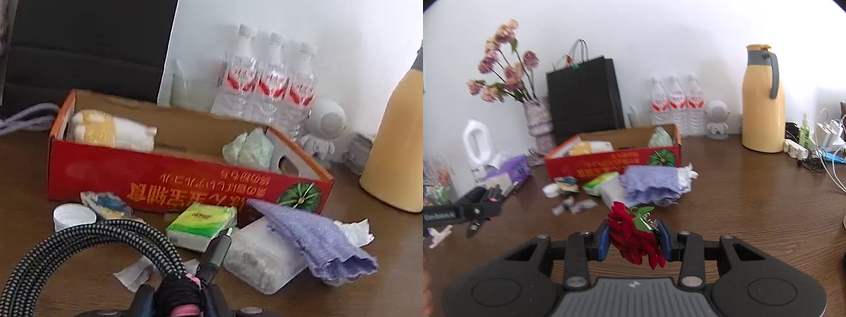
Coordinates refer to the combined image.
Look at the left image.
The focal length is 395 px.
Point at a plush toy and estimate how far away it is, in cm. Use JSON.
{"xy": [108, 127], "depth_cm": 50.9}
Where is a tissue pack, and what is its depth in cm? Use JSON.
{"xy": [200, 220], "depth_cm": 38.6}
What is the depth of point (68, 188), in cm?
40.1
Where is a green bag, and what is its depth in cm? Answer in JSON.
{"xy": [251, 148], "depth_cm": 58.1}
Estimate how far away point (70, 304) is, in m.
0.278
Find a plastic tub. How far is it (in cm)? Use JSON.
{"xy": [261, 261], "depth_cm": 33.7}
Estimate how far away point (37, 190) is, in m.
0.419
